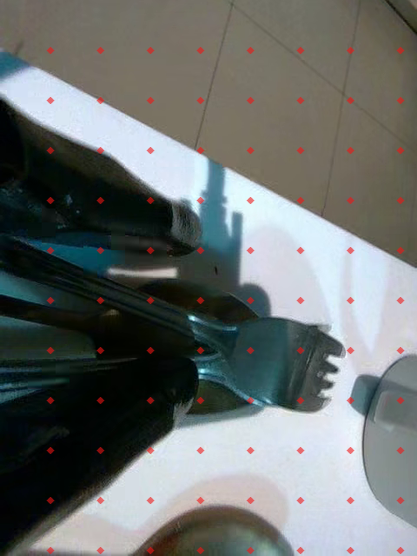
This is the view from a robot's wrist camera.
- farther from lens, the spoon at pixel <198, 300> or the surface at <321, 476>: surface at <321, 476>
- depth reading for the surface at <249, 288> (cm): 13
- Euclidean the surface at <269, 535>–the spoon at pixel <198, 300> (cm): 10
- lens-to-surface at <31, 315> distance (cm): 9
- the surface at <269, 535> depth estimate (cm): 13
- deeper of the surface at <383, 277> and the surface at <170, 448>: surface at <383, 277>
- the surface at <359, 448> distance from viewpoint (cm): 16
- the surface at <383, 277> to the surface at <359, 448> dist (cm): 8
